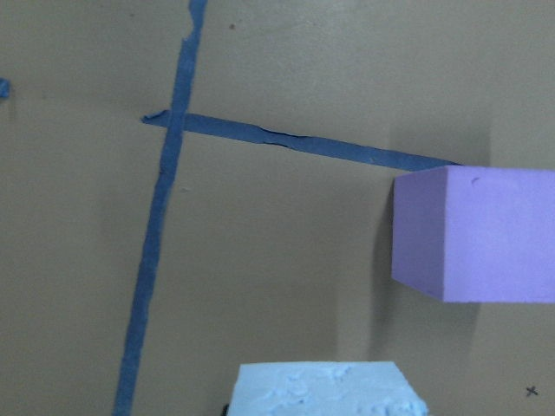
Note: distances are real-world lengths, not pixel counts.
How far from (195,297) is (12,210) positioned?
0.368ft

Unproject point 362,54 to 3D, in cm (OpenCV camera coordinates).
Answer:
(5.0, -9.1, 23.9)

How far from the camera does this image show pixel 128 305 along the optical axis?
0.23 m

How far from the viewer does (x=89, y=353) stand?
22.7 centimetres

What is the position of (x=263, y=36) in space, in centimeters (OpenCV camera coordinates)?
(-0.8, -9.9, 23.4)

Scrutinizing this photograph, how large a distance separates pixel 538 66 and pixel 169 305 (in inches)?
10.61

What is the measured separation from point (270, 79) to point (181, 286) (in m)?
0.13

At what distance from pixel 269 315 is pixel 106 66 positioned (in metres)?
0.17

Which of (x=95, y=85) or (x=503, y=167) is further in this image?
(x=503, y=167)

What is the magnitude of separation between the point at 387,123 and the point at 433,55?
51 millimetres

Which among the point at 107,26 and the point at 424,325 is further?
the point at 424,325

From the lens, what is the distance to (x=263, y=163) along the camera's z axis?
23.3 cm

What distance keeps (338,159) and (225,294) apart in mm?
103

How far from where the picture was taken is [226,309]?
23.4 cm

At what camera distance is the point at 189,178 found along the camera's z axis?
23.1cm

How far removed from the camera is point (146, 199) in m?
0.23

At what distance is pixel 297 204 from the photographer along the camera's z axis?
234mm

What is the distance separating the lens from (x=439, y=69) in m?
0.24

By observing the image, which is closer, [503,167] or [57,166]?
[57,166]

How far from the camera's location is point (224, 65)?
0.23m

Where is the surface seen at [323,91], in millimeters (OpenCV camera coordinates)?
(27, -68, 236)
